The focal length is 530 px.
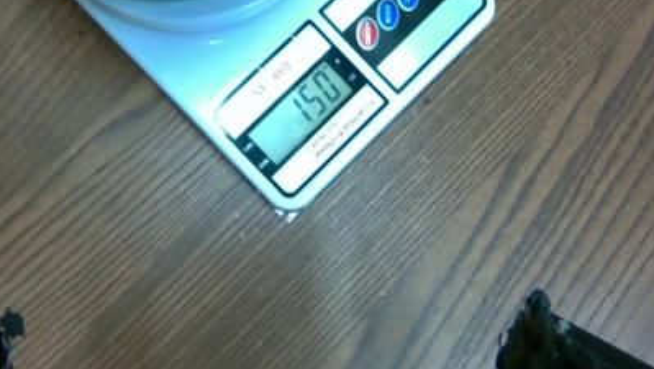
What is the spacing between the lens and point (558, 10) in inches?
11.42

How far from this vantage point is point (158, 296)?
254 millimetres

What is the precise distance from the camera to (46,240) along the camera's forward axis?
25.0 centimetres

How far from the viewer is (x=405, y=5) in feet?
0.857

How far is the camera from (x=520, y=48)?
0.286 m

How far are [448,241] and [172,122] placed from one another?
14.9cm

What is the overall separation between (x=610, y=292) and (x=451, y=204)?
87 millimetres

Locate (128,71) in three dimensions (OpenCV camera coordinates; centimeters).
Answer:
(-10.2, -5.8, 26.1)

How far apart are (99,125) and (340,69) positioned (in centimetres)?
12.4

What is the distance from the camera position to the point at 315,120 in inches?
9.97

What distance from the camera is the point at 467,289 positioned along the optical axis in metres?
0.272

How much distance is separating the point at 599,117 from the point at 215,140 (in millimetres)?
196

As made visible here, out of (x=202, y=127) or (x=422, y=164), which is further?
(x=422, y=164)

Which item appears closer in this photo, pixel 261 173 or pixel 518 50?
pixel 261 173

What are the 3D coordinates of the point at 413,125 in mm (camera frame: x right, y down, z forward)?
(43, -30, 276)

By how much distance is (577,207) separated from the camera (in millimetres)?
282

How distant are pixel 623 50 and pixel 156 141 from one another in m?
0.248

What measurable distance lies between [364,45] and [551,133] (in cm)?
10.7

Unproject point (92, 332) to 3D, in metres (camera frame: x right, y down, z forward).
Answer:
(-0.113, 0.071, 0.249)

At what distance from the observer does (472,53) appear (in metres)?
0.283

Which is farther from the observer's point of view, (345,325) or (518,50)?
(518,50)
